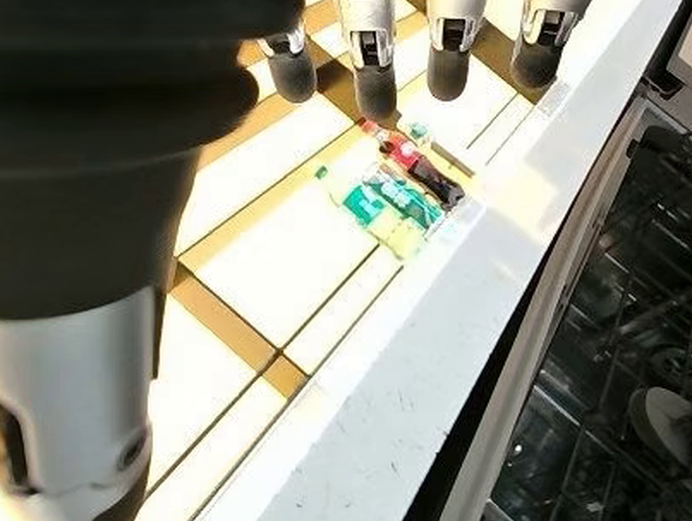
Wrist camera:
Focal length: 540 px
The 3D distance between the spot at (x=294, y=12) and the spot at (x=376, y=179) comes to 892 mm.
From the viewpoint, the spot at (x=481, y=363) is farther than the spot at (x=107, y=320) by approximately 147 mm.
Ranking the spot at (x=619, y=36) and the spot at (x=136, y=78) by depth, the farther comes out as the spot at (x=619, y=36).
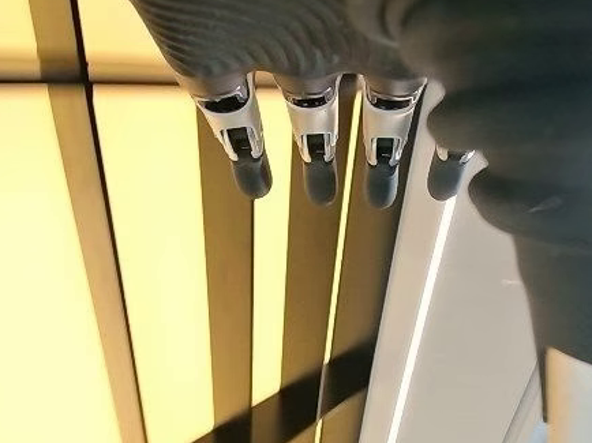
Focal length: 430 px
The 3D distance between the spot at (x=565, y=158) and the spot at (x=374, y=34) comes to 39 mm.
Ranking the spot at (x=486, y=184) and the spot at (x=284, y=62) by depth, the farther comes out as the spot at (x=284, y=62).
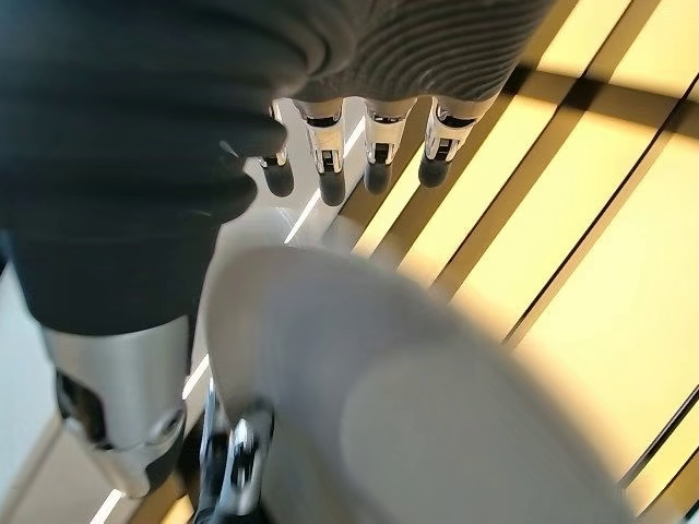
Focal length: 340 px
The 3D distance between the spot at (x=567, y=485) and the spot at (x=668, y=425) comes to 596 mm.
Ranking the spot at (x=86, y=366) and the spot at (x=668, y=425) by depth, the farther comes out as the spot at (x=668, y=425).
